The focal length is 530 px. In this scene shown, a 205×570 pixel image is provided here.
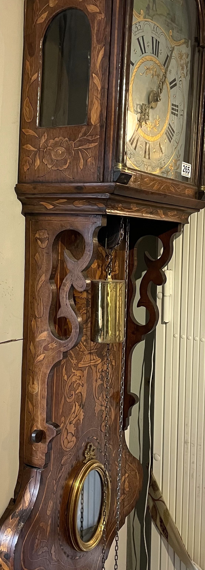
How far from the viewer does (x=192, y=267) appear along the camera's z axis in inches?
55.1

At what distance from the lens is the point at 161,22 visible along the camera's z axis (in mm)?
973

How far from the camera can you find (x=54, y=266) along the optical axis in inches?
39.6

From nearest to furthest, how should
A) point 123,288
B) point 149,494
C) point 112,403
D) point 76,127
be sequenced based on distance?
point 76,127
point 123,288
point 112,403
point 149,494

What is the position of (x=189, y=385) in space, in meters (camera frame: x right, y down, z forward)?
(0.23, 0.27, 1.43)

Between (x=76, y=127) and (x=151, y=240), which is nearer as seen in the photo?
(x=76, y=127)

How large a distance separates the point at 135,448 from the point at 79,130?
0.99 meters

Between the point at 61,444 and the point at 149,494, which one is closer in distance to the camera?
the point at 61,444

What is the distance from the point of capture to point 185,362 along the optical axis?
143 centimetres

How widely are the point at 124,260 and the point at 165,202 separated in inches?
10.9

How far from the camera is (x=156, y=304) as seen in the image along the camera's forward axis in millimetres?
1320

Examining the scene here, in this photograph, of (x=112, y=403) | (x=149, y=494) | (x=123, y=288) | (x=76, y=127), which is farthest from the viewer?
(x=149, y=494)

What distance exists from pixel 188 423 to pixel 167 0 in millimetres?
1025

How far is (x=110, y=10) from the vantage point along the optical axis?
0.84m

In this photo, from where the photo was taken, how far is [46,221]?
3.20 ft

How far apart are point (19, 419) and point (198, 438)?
59cm

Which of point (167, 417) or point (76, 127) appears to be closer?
point (76, 127)

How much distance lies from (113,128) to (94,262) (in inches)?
13.6

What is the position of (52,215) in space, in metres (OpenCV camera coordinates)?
(-0.09, -0.13, 0.96)

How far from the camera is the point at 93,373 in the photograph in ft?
3.89

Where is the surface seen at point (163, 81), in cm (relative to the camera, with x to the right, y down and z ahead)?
(12, -39, 100)

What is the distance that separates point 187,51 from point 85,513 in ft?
3.33

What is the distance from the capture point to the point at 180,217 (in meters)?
1.17
